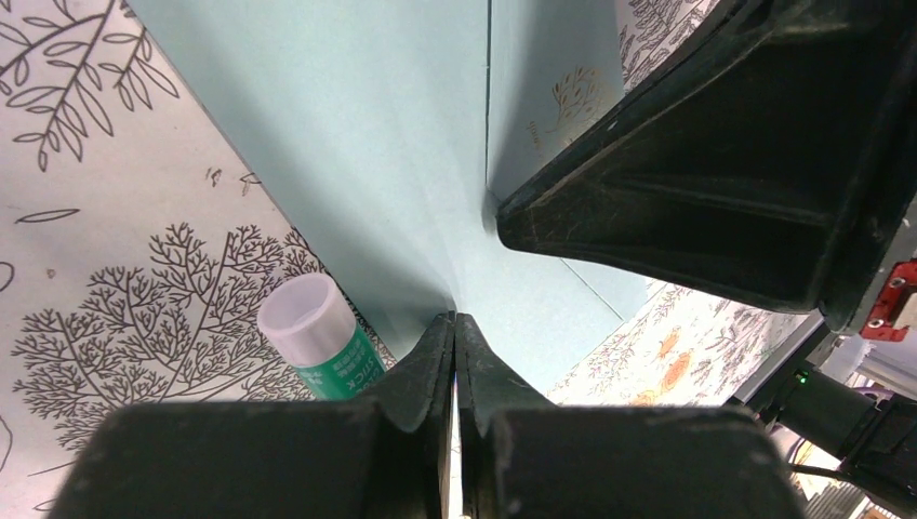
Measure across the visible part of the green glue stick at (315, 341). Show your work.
Actual size ≈ 1.8 cm
Edges: (288, 362), (353, 314)
Apparent size = √((353 - 288)² + (362 - 314)²) = 81 px
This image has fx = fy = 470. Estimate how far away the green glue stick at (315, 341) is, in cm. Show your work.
Distance from the camera = focal length · actual size / apparent size = 470 · 1.8 / 81 = 10.4 cm
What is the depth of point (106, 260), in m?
0.091
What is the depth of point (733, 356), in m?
0.345
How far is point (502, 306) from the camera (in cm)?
16.6
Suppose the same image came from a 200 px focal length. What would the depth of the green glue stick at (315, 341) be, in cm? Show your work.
Distance from the camera = focal length · actual size / apparent size = 200 · 1.8 / 81 = 4.4 cm
